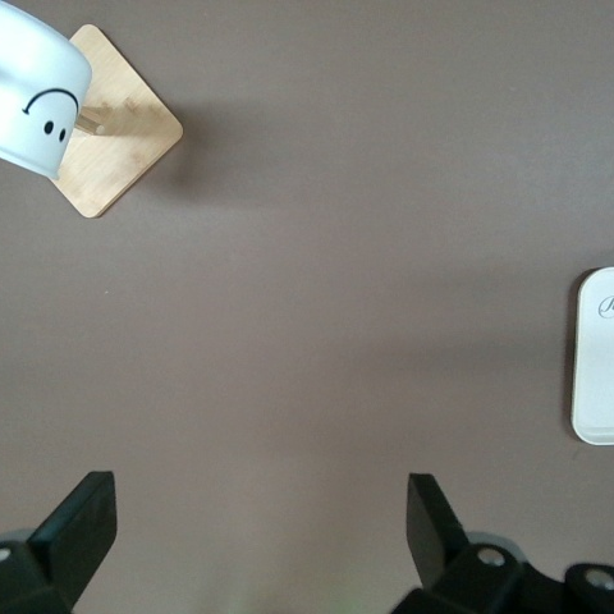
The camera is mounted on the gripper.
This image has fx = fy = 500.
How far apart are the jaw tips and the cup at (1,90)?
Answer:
11.7 in
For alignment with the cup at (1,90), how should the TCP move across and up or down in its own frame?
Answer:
left: 6.7 in, up: 7.3 in
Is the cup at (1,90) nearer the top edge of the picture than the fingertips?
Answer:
yes
